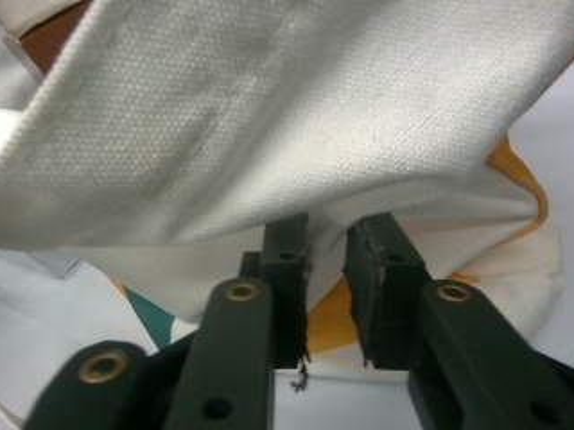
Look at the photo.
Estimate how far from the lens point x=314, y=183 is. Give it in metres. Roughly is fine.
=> About 0.09m.
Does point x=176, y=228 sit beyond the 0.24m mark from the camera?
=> No.
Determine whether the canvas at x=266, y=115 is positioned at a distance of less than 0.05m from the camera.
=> No.
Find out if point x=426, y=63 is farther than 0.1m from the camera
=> No.
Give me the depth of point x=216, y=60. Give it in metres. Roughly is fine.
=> About 0.08m.
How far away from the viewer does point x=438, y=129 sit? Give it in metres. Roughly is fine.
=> About 0.08m.
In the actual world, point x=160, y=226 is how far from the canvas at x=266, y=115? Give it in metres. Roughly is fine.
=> About 0.04m.
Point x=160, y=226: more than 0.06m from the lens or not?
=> Yes.
